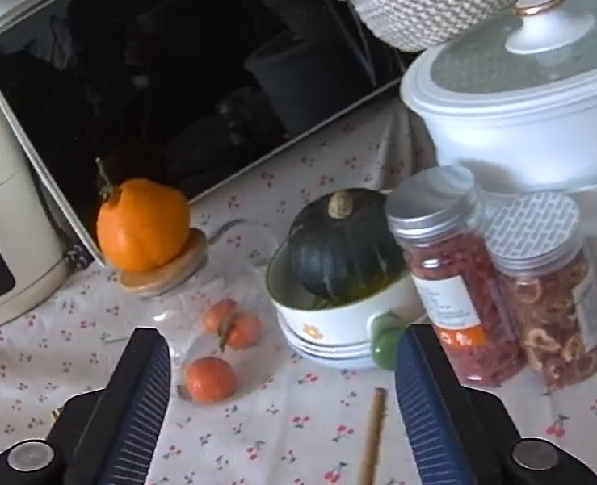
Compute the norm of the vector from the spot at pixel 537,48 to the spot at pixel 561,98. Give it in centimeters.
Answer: 8.6
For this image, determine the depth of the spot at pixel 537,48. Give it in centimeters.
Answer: 37.0
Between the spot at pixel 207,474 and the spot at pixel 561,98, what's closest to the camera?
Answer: spot at pixel 561,98
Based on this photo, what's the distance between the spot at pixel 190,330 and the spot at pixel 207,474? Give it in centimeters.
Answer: 12.9
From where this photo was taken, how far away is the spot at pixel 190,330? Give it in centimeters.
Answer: 51.4
